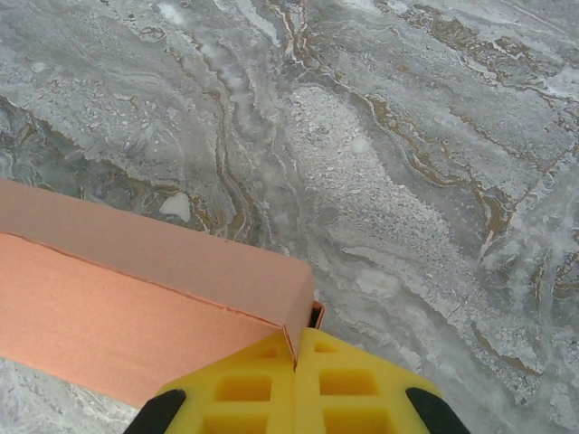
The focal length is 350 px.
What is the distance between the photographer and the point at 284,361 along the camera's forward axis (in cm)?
7.5

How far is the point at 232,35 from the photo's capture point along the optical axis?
282mm

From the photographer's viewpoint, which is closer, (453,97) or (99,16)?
(453,97)

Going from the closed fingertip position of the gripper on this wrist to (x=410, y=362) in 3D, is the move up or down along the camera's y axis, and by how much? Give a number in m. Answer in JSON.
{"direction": "down", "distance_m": 0.042}

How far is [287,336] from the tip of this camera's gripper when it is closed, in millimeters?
15

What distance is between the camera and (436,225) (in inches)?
8.45

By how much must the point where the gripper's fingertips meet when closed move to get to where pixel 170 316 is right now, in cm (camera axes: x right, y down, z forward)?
(-3.4, -0.8, 0.3)

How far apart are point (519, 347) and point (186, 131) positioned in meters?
0.244

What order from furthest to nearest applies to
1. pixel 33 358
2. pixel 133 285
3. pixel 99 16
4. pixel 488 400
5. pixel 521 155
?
pixel 99 16, pixel 521 155, pixel 488 400, pixel 33 358, pixel 133 285

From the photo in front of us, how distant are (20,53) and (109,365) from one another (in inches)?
11.94

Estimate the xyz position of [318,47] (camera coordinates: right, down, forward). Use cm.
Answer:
(2.2, -13.2, 27.2)

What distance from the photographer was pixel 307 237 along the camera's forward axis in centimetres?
21.7

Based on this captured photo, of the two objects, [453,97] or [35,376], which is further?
[453,97]

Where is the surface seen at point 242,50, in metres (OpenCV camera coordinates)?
(-0.037, -0.131, 0.276)

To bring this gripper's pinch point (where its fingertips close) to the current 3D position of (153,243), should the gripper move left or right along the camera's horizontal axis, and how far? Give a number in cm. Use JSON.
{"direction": "left", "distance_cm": 4.1}

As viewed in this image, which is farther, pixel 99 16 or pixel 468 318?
pixel 99 16

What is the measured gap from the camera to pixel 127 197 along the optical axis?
234 mm

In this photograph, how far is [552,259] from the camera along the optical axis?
7.98 inches

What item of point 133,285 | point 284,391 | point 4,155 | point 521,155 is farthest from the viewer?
point 4,155

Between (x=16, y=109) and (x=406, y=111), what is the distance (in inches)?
11.44

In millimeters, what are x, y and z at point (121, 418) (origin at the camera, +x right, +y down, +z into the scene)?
(-90, 107, 185)

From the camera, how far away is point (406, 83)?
255 mm

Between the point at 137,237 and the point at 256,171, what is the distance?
13.7cm

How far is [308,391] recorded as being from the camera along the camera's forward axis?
0.063 metres

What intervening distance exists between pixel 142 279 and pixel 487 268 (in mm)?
190

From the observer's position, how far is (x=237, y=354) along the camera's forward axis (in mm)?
79

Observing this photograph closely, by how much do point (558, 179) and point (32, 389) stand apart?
13.20 inches
